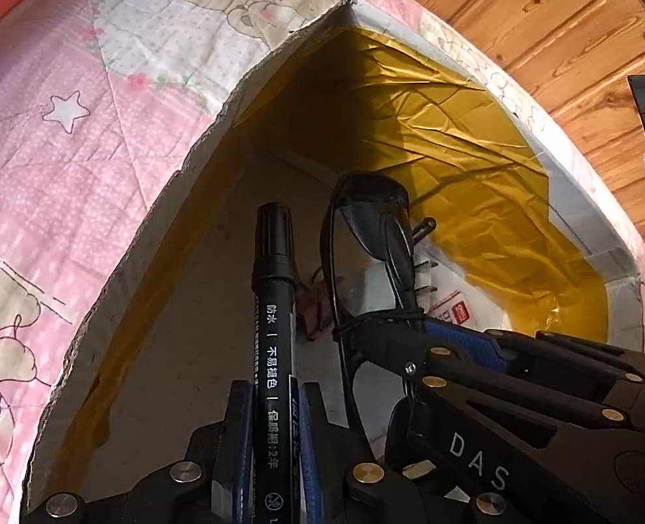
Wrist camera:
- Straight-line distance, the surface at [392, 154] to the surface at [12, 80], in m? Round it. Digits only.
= 0.23
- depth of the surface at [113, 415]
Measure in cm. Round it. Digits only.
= 16
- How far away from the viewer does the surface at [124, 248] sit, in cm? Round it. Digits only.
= 18
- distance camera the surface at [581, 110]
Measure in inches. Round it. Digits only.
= 17
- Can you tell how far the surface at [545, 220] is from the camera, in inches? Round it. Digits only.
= 8
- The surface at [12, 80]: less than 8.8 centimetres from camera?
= no
